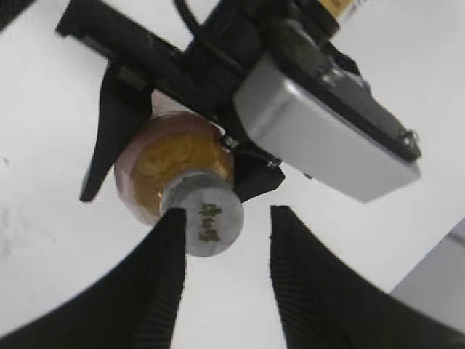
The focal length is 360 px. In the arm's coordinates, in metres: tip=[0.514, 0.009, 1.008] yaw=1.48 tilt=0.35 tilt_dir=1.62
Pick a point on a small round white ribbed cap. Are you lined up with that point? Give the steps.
Small round white ribbed cap: pixel (213, 209)
Spot straight below the gripper: (212, 209)
Offset right in the image ≈ 0.001 m
Offset up in the image ≈ -0.001 m
Image right, in the arm's axes = (cos(yaw), sin(yaw)) = (cos(1.48), sin(1.48)) = (0.091, 0.996)
Image up, in the arm's axes = (-sin(yaw), cos(yaw)) = (-0.996, 0.091)
Move = offset right × image right + offset up × image up = 0.001 × (0.091, 0.996) + (-0.001) × (-0.996, 0.091) = (0.001, 0.001) m
Target = tip + move = (0.514, 0.009) + (0.001, 0.001) = (0.515, 0.010) m
Length of the move = √(0.001² + 0.001²) = 0.001 m
Lined up (within 0.02 m)? 0.001 < 0.02, so yes
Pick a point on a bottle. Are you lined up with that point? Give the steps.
Bottle: pixel (175, 165)
Spot straight below the gripper: (212, 209)
Offset right in the image ≈ -0.005 m
Offset up in the image ≈ 0.004 m
Image right, in the arm's axes = (cos(yaw), sin(yaw)) = (cos(1.48), sin(1.48)) = (0.091, 0.996)
Image up, in the arm's axes = (-sin(yaw), cos(yaw)) = (-0.996, 0.091)
Move = offset right × image right + offset up × image up = -0.005 × (0.091, 0.996) + 0.004 × (-0.996, 0.091) = (-0.004, -0.005) m
Target = tip + move = (0.514, 0.009) + (-0.004, -0.005) = (0.510, 0.004) m
Length of the move = √((-0.004)² + (-0.005)²) = 0.006 m
Lined up (within 0.02 m)? 0.006 < 0.02, so yes
